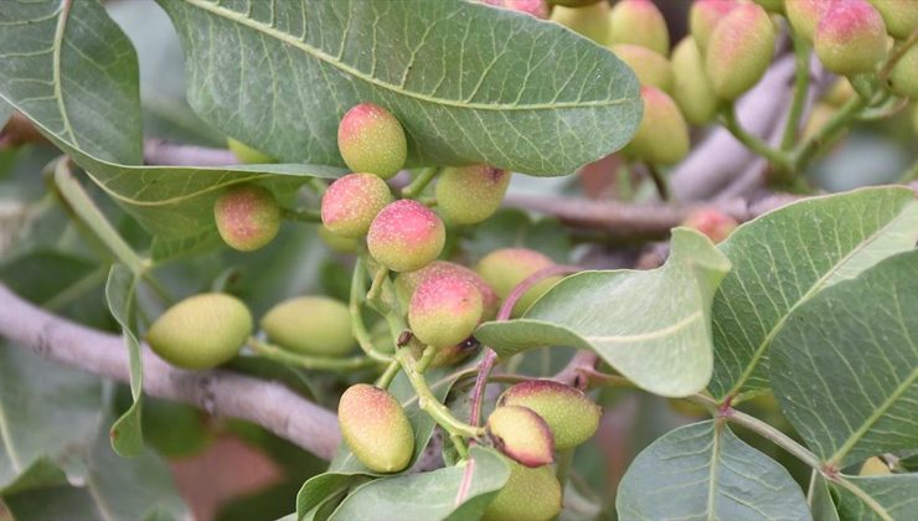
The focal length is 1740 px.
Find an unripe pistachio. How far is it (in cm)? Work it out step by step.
Pixel: (448, 269)
Edge pixels: (398, 274), (499, 297)
Span in pixels = √((499 - 398)² + (297 - 274)²) = 104 px
Actual span ≈ 2.4 cm
Depth = focal length × actual span / span in pixels = 1740 × 2.4 / 104 = 40.2 cm
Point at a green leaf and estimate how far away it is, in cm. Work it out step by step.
Pixel: (632, 318)
Edge pixels: (478, 338), (708, 308)
Span in pixels = √((708 - 478)² + (338 - 308)²) = 232 px
Actual span ≈ 4.5 cm
Depth = focal length × actual span / span in pixels = 1740 × 4.5 / 232 = 33.8 cm
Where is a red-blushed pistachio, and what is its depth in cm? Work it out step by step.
Pixel: (557, 409)
Edge pixels: (510, 387), (597, 428)
Span in pixels = √((597 - 510)² + (428 - 387)²) = 96 px
Actual span ≈ 2.0 cm
Depth = focal length × actual span / span in pixels = 1740 × 2.0 / 96 = 36.2 cm
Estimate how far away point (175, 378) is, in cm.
48.3
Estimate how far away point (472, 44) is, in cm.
38.6
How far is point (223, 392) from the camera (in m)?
0.475
